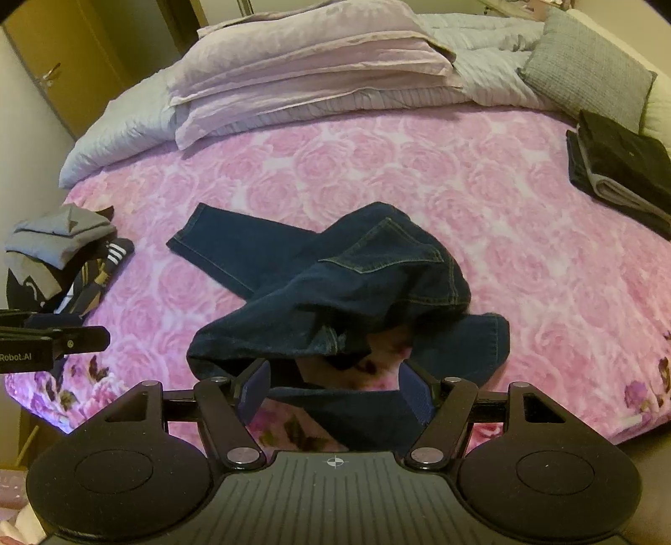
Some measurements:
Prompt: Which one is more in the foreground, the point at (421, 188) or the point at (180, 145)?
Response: the point at (421, 188)

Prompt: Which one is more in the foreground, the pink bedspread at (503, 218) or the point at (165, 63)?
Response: the pink bedspread at (503, 218)

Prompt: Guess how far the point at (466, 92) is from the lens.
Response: about 626 millimeters

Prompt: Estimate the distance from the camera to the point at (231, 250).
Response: about 572 millimeters

